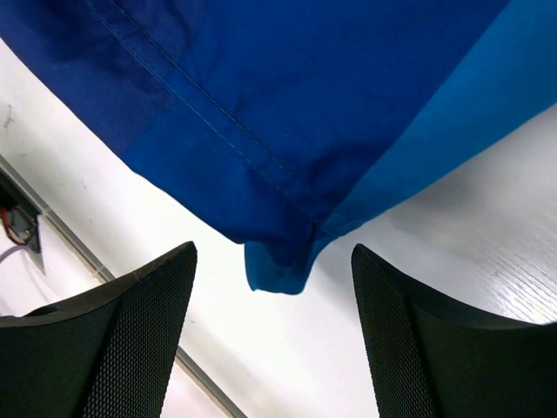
pixel (7,305) compared to pixel (345,171), nearer: pixel (345,171)
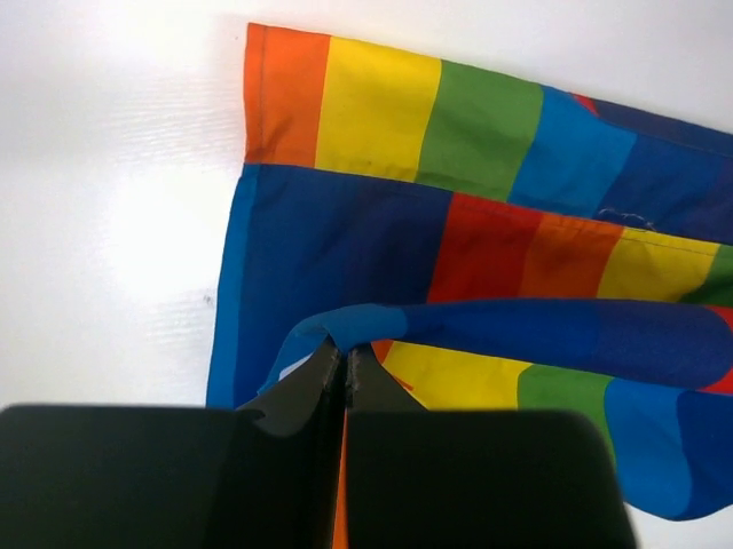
pixel (576,20) compared to pixel (333,381), nearer: pixel (333,381)
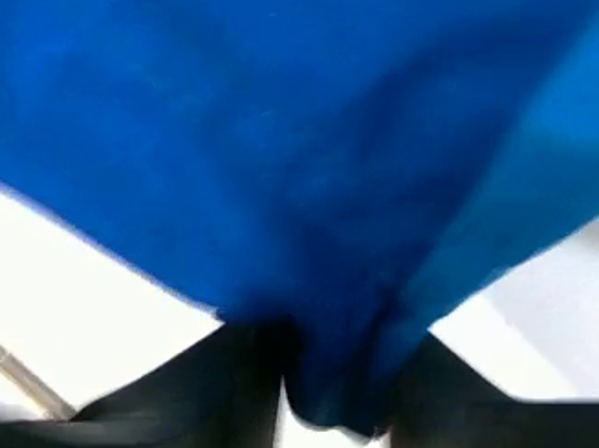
pixel (543,207) compared to pixel (264,112), nearer: pixel (543,207)
